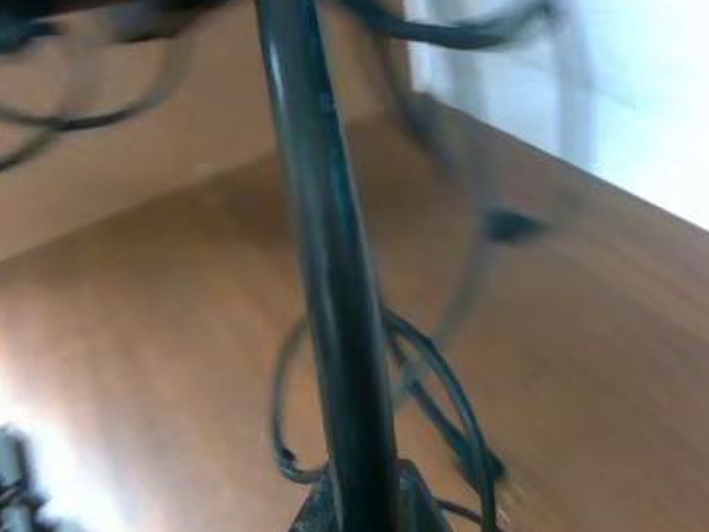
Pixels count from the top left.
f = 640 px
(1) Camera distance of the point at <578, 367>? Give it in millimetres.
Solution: 597mm
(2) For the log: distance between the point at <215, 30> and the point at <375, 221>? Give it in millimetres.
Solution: 364mm
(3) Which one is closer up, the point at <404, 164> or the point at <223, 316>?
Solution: The point at <223, 316>
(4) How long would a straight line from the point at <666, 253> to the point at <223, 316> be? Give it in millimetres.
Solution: 506mm
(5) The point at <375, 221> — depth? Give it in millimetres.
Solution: 840mm
